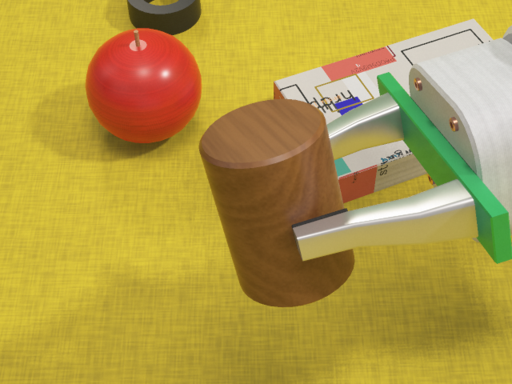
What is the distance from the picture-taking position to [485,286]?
47.4 cm

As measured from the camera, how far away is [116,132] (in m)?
0.517

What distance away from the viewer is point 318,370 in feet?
1.456

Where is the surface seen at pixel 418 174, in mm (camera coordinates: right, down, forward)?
(94, -10, 520)

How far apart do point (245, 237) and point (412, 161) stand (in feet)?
0.733

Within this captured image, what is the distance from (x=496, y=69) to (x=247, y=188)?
0.317ft

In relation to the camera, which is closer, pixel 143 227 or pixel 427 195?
pixel 427 195

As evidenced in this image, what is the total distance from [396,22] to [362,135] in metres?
0.286

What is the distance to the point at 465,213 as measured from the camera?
28.6 centimetres

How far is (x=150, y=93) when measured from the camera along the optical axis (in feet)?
1.631

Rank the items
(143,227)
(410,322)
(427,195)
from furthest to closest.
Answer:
1. (143,227)
2. (410,322)
3. (427,195)

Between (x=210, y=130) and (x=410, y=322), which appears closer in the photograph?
(x=210, y=130)

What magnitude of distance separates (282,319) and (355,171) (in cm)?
9.3

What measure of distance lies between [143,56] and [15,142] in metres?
0.105

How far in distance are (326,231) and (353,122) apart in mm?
67

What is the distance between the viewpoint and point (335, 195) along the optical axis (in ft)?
1.016

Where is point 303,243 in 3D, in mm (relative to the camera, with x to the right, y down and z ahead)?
(16, 17, 294)

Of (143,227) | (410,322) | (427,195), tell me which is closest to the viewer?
(427,195)

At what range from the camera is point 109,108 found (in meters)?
0.504

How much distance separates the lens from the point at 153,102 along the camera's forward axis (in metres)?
0.499

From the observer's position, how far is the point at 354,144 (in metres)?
0.348

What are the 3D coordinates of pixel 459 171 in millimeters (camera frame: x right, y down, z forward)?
(67, -7, 296)
